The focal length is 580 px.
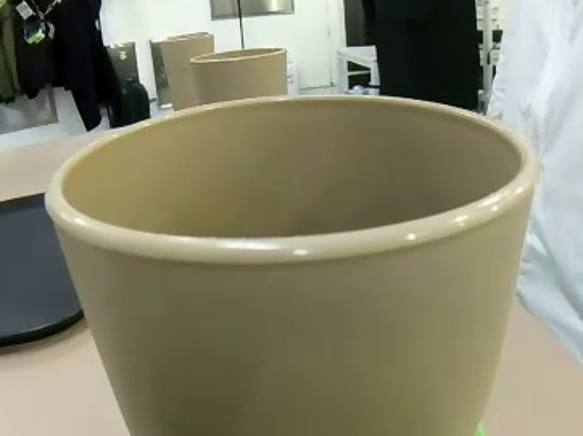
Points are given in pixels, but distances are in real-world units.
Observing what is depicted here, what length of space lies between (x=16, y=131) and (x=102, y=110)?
2.308 ft

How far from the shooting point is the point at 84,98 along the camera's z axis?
12.238ft

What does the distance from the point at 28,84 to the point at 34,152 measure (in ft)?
9.872

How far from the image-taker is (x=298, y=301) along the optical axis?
62mm

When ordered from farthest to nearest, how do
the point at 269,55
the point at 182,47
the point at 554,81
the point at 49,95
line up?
1. the point at 49,95
2. the point at 182,47
3. the point at 554,81
4. the point at 269,55

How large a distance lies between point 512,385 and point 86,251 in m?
0.289

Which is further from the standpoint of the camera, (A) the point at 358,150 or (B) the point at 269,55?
(B) the point at 269,55

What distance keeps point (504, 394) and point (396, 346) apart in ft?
0.861

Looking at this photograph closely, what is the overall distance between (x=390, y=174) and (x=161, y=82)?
4.253m

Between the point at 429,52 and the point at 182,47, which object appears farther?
the point at 429,52

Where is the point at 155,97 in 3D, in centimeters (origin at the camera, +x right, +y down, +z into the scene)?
(-99.1, -89.6, 415.3)

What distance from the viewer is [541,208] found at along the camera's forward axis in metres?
0.592

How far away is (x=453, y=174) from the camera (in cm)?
10.5

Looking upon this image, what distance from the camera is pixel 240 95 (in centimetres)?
49.0

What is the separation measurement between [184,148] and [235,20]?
4.281m

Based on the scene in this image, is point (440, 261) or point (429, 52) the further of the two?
point (429, 52)

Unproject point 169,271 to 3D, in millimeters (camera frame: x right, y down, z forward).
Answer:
(-13, 6, 63)

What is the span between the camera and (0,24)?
3380 mm

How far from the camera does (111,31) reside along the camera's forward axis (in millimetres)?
3948

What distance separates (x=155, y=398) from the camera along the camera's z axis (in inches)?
3.00

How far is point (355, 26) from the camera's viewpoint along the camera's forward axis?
174.33 inches

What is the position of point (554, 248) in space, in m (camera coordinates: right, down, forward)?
(0.276, 0.028, 0.571)

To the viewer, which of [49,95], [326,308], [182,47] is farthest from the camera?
[49,95]
